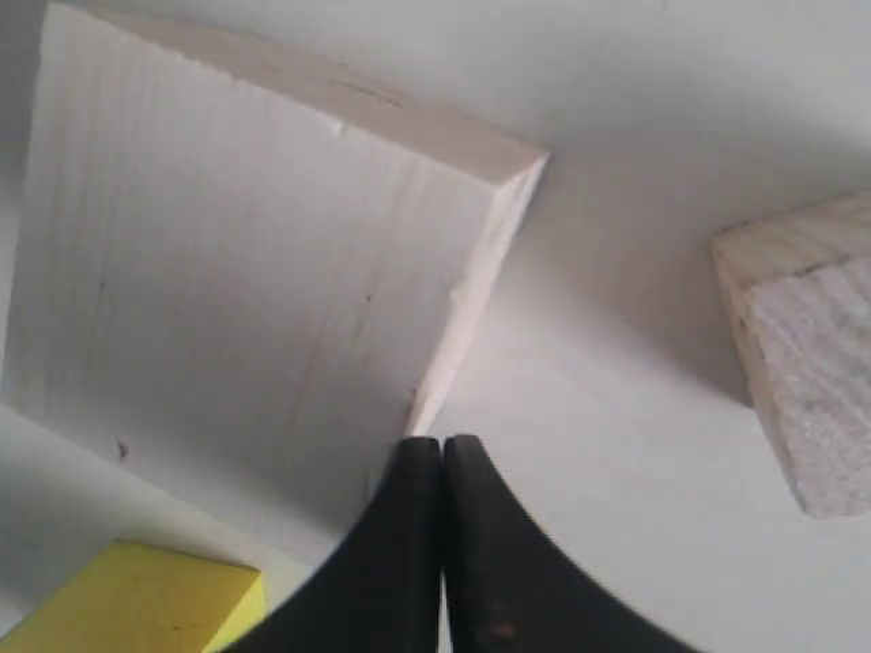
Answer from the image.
To widen the gap between the medium pale wood cube near (806,369) and the large pale wood cube near (260,260) by moving only the large pale wood cube near (260,260), should it be shoved right or left in the image?

left

If the large pale wood cube near (260,260) and the medium pale wood cube near (806,369) were packed into a tray keeping their left-to-right order from the photo, which end would the large pale wood cube near (260,260) go in, left or right?

left

If this image were a map with north pointing down, which of the yellow cube near (138,599) or the medium pale wood cube near (806,369) would lie further north?

the yellow cube

If you index the photo as a matrix with rows counted from the top, does the yellow cube near (138,599) sit in a later row than the large pale wood cube near (260,260)?

yes

Compared with the large pale wood cube near (260,260), does the yellow cube near (138,599) need the focus ring turned more toward minimum focus?

no

